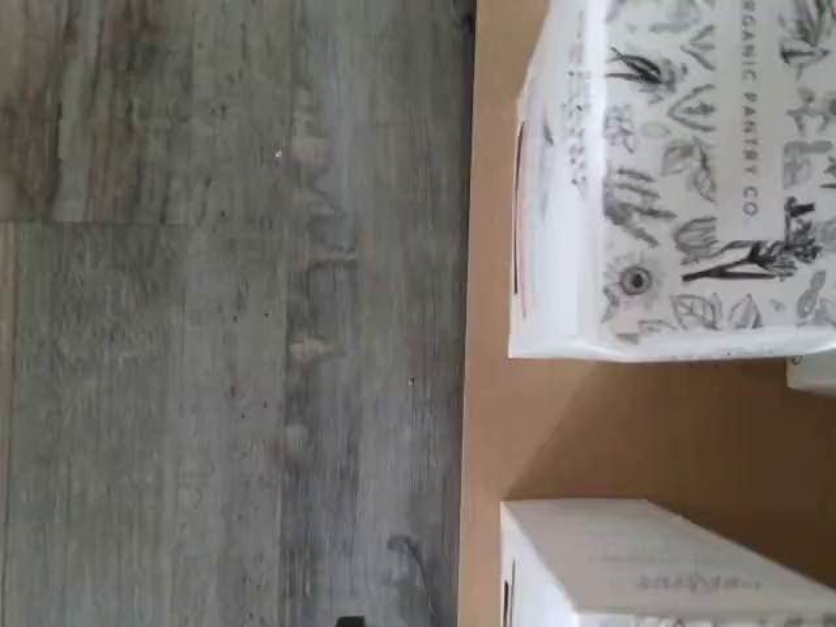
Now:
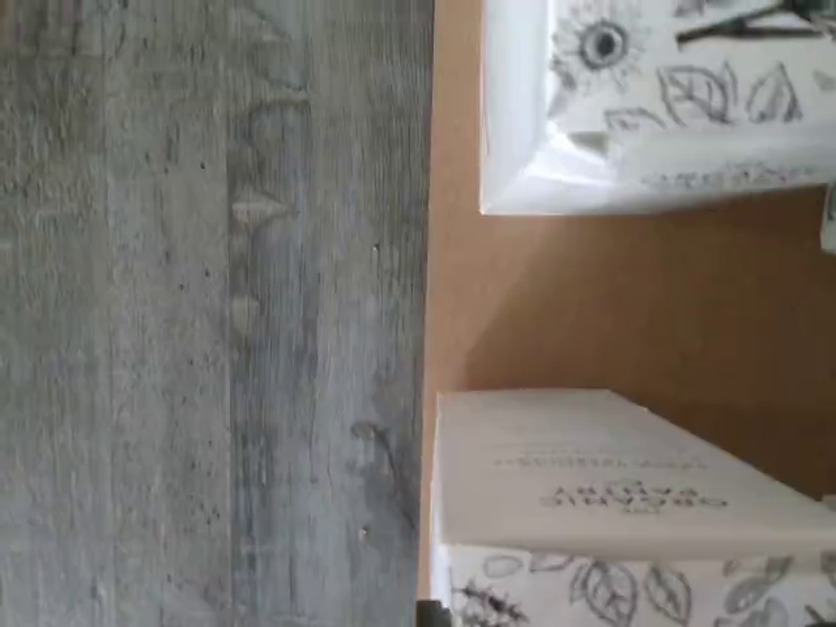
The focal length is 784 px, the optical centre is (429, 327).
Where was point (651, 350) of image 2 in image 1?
[653, 473]
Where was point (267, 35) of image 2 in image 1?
[324, 209]
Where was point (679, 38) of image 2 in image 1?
[684, 278]
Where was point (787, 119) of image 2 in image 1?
[754, 327]
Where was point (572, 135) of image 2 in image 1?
[617, 334]
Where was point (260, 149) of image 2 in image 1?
[315, 300]
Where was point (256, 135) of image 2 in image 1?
[312, 289]
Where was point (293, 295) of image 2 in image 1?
[339, 424]
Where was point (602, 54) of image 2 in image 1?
[635, 286]
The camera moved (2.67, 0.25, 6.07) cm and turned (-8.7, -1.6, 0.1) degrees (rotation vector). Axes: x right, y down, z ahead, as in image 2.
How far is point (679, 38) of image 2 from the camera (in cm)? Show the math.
In image 1: (684, 278)
Lens distortion: small
Corrected for the turn = (684, 278) rotated by (8.7, 1.6, -0.1) degrees = (714, 155)
Parallax in y = 155 - 38 = 117 px
Pixels from centre = 155 - 327 = -172 px
Depth = (focal length * move down - pixels from centre * move ahead) / parallax = (784 * 0.25 - (-172) * 6.07) / 117 = (196 - (-1044.04)) / 117 = 1240.04 / 117 = 10.6 cm
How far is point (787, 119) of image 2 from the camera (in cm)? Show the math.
In image 1: (754, 327)
Lens distortion: small
Corrected for the turn = (754, 327) rotated by (8.7, 1.6, -0.1) degrees = (784, 206)
Parallax in y = 206 - 119 = 87 px
Pixels from centre = 206 - 327 = -121 px
Depth = (focal length * move down - pixels from centre * move ahead) / parallax = (784 * 0.25 - (-121) * 6.07) / 87 = (196 - (-734.47)) / 87 = 930.47 / 87 = 10.7 cm
